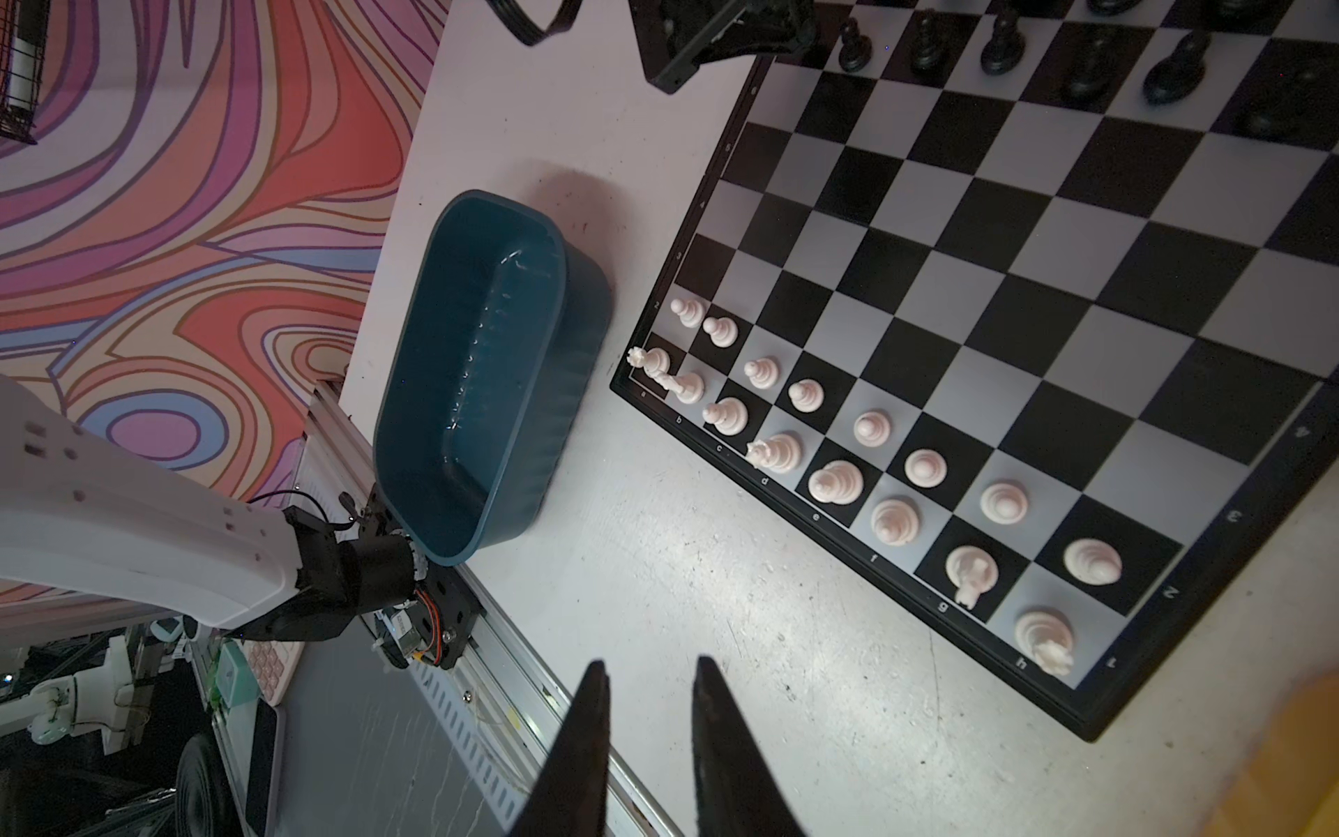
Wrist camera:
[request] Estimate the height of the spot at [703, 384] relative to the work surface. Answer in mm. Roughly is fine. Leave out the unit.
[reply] 19
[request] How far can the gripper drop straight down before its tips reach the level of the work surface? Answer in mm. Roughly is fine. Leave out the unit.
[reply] 189
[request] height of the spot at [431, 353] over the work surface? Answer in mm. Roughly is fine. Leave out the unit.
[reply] 37
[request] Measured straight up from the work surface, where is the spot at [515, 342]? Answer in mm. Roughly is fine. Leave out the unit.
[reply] 0
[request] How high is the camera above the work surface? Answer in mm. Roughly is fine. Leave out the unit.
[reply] 271
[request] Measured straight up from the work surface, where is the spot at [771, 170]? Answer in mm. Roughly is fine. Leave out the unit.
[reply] 18
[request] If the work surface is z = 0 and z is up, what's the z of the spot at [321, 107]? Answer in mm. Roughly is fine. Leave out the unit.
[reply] 65
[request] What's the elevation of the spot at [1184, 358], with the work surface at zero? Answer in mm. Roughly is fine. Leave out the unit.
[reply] 18
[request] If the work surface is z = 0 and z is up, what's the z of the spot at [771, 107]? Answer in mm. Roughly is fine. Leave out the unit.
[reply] 18
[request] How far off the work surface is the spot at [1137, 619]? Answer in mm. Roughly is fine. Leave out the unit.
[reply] 18
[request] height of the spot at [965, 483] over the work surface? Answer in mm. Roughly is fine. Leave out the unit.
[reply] 18
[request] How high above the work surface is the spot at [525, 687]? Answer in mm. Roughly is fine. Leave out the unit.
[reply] 0
